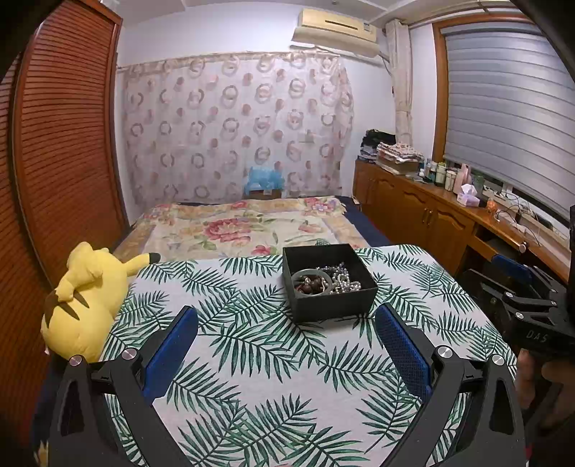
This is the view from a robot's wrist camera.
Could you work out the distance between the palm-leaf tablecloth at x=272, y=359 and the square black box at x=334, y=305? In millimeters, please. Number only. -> 115
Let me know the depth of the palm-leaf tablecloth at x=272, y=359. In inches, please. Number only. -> 10.4
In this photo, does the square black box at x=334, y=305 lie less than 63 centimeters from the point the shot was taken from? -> yes
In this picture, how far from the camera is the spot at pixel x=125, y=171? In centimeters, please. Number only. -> 172.4
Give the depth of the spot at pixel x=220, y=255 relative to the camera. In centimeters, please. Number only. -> 95.9
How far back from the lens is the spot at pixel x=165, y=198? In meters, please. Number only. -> 1.974
